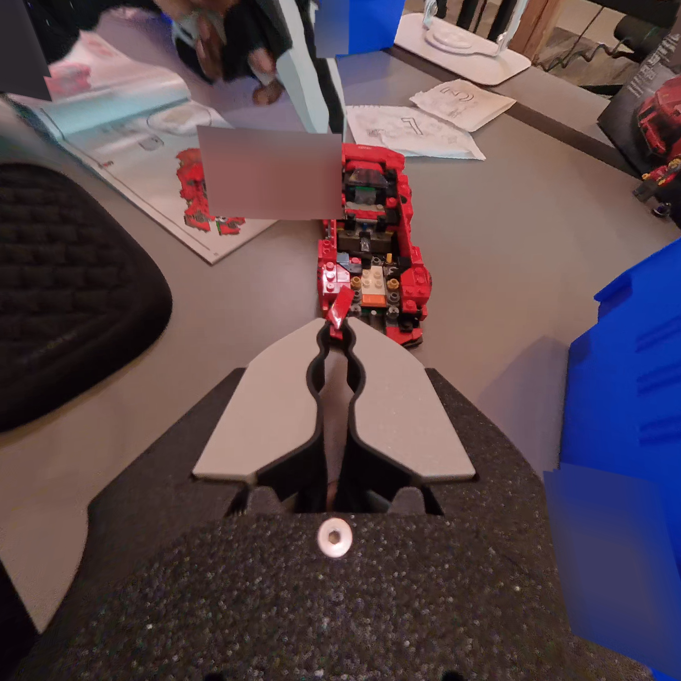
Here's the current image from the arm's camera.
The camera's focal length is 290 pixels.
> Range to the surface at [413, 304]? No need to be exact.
17 cm or so.
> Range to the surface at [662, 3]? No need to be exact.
95 cm or so.
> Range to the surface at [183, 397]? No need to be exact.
15 cm or so.
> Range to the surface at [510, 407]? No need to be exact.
17 cm or so.
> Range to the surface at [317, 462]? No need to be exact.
8 cm or so.
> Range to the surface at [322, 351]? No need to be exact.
10 cm or so.
